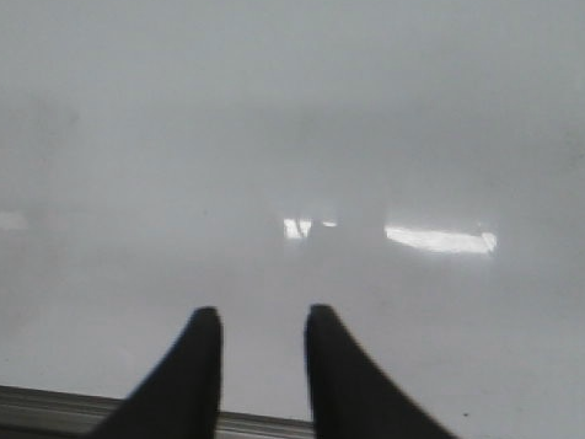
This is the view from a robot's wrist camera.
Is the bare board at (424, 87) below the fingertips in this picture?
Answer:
no
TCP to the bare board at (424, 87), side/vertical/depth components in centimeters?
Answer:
right: 7.1, up: 1.7, forward: 16.9
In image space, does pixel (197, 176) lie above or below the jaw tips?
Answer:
above
